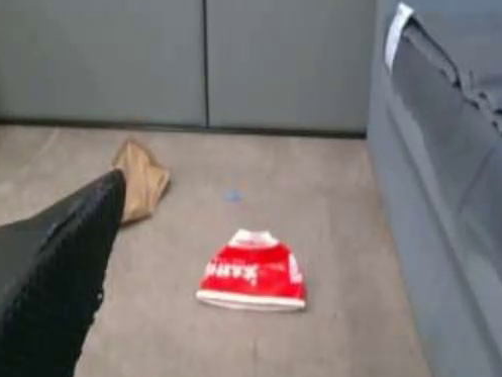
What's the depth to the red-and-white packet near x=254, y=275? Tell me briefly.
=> About 807 mm from the camera.
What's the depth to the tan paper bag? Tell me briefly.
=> About 1032 mm from the camera.
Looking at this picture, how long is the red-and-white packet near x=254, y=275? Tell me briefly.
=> around 155 mm
